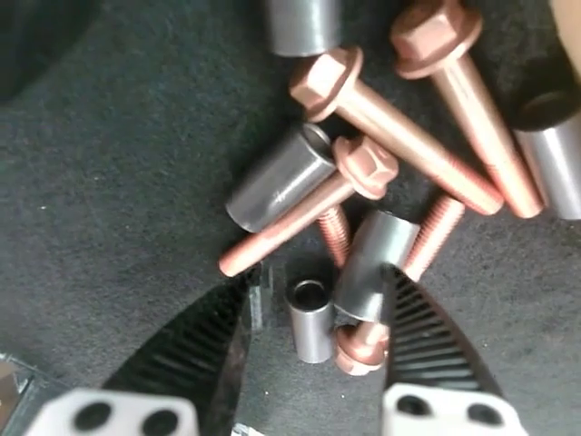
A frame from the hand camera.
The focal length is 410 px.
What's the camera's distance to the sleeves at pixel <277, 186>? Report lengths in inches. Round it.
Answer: The camera is 5 in from the sleeves at pixel <277, 186>.
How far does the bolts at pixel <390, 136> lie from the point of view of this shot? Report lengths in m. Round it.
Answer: It's 0.11 m away.
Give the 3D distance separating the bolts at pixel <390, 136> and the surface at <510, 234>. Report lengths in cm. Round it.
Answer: The distance is about 6 cm.
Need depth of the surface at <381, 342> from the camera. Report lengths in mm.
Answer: I'd say 153 mm.
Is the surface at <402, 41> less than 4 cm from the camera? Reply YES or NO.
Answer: NO
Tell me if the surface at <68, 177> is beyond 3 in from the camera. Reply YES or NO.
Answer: YES
